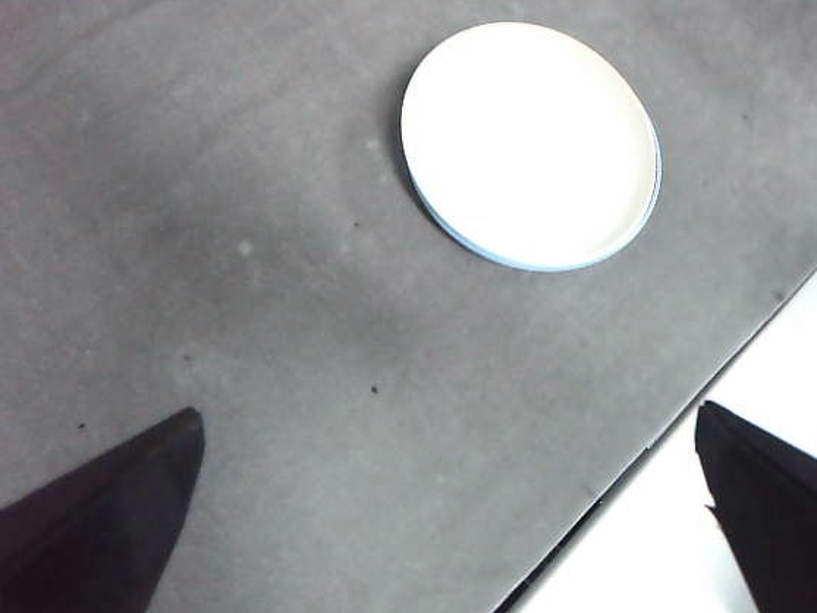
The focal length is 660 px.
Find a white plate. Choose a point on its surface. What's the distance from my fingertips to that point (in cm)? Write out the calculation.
Where the fingertips would meet: at (457, 423), depth ~ 12.3 cm
White plate: at (531, 145), depth ~ 52.7 cm
Forward = object depth - fingertip depth = 52.7 - 12.3 = 40.4 cm
Right of the fingertips ~ 6.2 cm
Down from the fingertips ~ -12.3 cm
Total distance = sqrt(forward**2 + right**2 + down**2) = sqrt(40.4**2 + 6.2**2 + (-12.3)**2) = 42.7 cm
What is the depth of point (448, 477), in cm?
44.1
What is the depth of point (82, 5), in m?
0.520
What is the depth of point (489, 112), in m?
0.529
